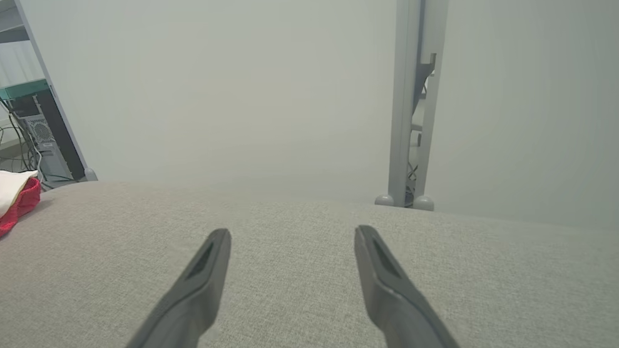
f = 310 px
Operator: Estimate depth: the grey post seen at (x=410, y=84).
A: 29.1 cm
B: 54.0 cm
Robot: B
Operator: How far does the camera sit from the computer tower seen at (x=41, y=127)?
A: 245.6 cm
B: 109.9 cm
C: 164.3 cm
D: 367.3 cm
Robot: B
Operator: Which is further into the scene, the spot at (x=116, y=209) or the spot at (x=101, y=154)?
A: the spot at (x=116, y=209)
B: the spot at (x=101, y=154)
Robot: B
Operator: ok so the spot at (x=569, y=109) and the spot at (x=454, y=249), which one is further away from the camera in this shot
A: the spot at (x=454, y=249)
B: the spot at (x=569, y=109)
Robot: B
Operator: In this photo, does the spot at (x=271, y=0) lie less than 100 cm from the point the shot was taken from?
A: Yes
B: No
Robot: A
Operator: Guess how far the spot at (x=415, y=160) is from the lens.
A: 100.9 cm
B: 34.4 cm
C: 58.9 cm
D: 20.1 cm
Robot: C
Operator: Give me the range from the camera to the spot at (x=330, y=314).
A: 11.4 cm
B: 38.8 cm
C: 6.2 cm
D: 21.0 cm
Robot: D
